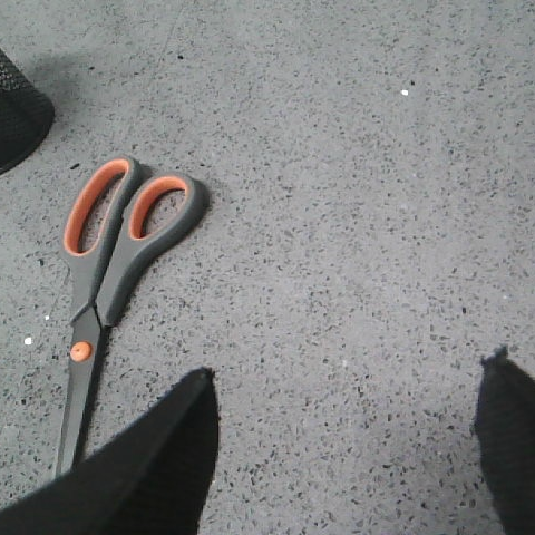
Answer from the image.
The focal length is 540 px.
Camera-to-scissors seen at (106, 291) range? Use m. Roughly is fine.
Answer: 0.28
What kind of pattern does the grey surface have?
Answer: Small dark speckles
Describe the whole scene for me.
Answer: A pair of grey and orange scissors lies closed on a speckled grey surface, towards the left. Part of a black mesh object shows in the upper left corner. Two dark, blurry gripper fingers come in at the bottom left and the right edge.
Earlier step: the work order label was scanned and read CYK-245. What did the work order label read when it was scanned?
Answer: The work order label read CYK-245.
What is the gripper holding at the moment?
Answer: Nothing
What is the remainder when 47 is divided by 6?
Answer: The remainder is 5.
